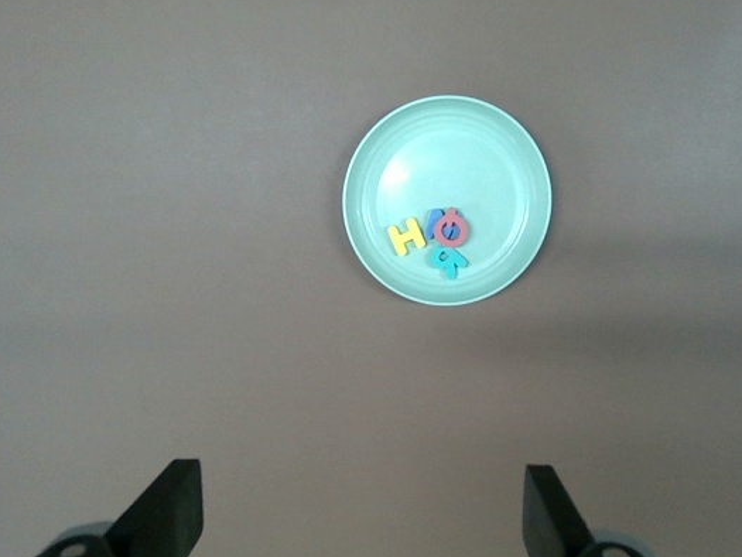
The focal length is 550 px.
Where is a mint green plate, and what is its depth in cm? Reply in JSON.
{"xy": [443, 151], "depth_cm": 53.9}
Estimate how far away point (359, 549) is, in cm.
62.2
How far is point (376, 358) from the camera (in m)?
0.583
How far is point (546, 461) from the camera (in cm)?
59.2
